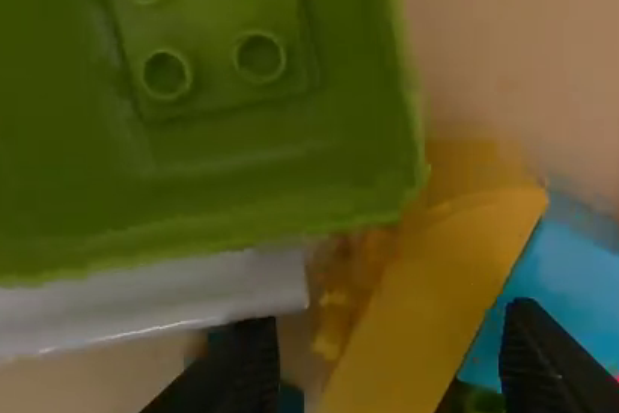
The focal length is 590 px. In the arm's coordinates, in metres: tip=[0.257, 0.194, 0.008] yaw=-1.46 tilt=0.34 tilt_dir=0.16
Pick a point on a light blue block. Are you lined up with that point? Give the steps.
Light blue block: pixel (586, 281)
Going straight down, the gripper lands at: (392, 321)
Gap right in the image ≈ 0.033 m
Gap up in the image ≈ 0.006 m
Image right, in the arm's axes = (cos(yaw), sin(yaw)) = (cos(-1.46), sin(-1.46)) = (0.111, -0.994)
Image up, in the arm's axes = (-sin(yaw), cos(yaw)) = (0.994, 0.111)
Move = gap right × image right + gap up × image up = 0.033 × (0.111, -0.994) + 0.006 × (0.994, 0.111) = (0.010, -0.032) m
Goal = tip + move = (0.257, 0.194) + (0.010, -0.032) = (0.267, 0.162) m
Length of the move = √(0.010² + (-0.032)²) = 0.034 m
Lined up (within 0.02 m)? 0.034 ≥ 0.02, so no
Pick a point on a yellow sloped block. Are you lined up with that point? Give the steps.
Yellow sloped block: pixel (414, 335)
Going straight down, the gripper lands at: (392, 321)
Gap right in the image ≈ 0.004 m
Gap up in the image ≈ -0.002 m
Image right, in the arm's axes = (cos(yaw), sin(yaw)) = (cos(-1.46), sin(-1.46)) = (0.111, -0.994)
Image up, in the arm's axes = (-sin(yaw), cos(yaw)) = (0.994, 0.111)
Move = gap right × image right + gap up × image up = 0.004 × (0.111, -0.994) + (-0.002) × (0.994, 0.111) = (-0.002, -0.004) m
Goal = tip + move = (0.257, 0.194) + (-0.002, -0.004) = (0.255, 0.190) m
Length of the move = √((-0.002)² + (-0.004)²) = 0.004 m
Lined up (within 0.02 m)? 0.004 < 0.02, so yes
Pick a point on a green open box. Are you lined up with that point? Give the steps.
Green open box: pixel (166, 58)
Going straight down, the gripper lands at: (392, 321)
Gap right in the image ≈ -0.042 m
Gap up in the image ≈ 0.045 m
Image right, in the arm's axes = (cos(yaw), sin(yaw)) = (cos(-1.46), sin(-1.46)) = (0.111, -0.994)
Image up, in the arm's axes = (-sin(yaw), cos(yaw)) = (0.994, 0.111)
Move = gap right × image right + gap up × image up = -0.042 × (0.111, -0.994) + 0.045 × (0.994, 0.111) = (0.040, 0.047) m
Goal = tip + move = (0.257, 0.194) + (0.040, 0.047) = (0.297, 0.241) m
Length of the move = √(0.040² + 0.047²) = 0.062 m
Lined up (within 0.02 m)? 0.062 ≥ 0.02, so no
